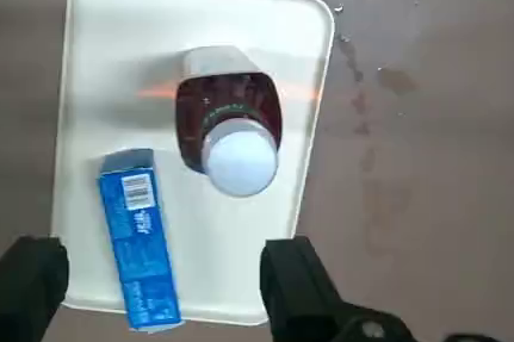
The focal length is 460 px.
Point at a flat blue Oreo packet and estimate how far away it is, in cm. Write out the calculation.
Pixel: (140, 236)
Endpoints: (122, 152), (153, 329)
Size in pixels = √((153 − 122)² + (329 − 152)²) = 180 px
Actual size ≈ 18.6 cm
Depth = focal length × actual size ÷ size in pixels = 460 × 18.6 ÷ 180 = 47.5 cm
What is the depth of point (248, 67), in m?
0.335
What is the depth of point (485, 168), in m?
0.509
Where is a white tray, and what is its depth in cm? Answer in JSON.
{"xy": [291, 22], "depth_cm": 46.6}
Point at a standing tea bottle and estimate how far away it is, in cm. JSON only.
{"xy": [228, 124], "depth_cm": 24.8}
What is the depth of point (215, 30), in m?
0.467
